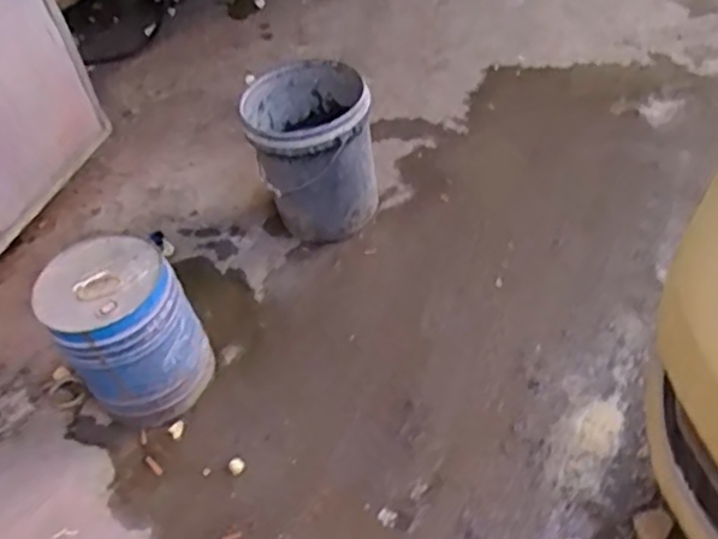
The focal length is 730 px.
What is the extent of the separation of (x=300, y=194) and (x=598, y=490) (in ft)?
3.242

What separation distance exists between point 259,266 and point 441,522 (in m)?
0.881

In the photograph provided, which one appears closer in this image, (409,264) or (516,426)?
(516,426)

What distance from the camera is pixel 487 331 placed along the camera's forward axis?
5.692 ft

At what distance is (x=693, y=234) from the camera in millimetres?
780

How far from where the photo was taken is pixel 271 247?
6.781 feet

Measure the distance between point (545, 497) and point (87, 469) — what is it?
97.9 cm

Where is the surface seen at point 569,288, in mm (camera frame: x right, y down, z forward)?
(519, 46, 1781)

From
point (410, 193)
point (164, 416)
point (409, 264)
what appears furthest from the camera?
point (410, 193)

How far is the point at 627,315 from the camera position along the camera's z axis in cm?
168.8

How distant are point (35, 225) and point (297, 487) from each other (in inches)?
47.11

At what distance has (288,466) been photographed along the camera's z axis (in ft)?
5.147

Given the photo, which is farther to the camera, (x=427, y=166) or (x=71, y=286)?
(x=427, y=166)

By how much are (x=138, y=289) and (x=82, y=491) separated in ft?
1.493

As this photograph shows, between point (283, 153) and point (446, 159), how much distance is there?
611 millimetres

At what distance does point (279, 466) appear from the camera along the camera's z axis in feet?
5.170

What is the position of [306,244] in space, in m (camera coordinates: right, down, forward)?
(-0.148, -0.069, 2.057)

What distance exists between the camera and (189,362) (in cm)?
167.7

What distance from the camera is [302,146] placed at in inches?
70.82

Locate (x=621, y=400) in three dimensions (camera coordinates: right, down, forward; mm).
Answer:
(566, 282, 1553)

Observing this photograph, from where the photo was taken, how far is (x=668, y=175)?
6.450 feet

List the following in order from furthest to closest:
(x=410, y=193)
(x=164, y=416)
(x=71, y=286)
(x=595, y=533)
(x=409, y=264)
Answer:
(x=410, y=193) → (x=409, y=264) → (x=164, y=416) → (x=71, y=286) → (x=595, y=533)

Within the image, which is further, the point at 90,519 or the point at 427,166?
the point at 427,166
